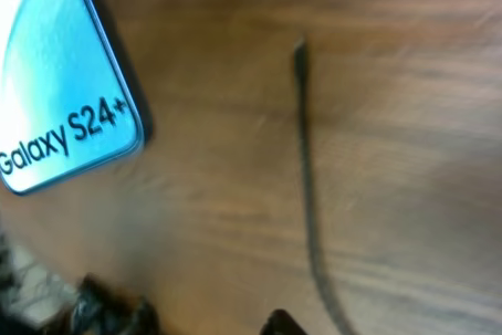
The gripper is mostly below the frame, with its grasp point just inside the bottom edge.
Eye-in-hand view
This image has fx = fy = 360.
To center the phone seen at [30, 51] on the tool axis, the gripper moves 6 centimeters to the left and 7 centimeters up.
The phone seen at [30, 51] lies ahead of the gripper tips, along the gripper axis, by 6 centimeters.
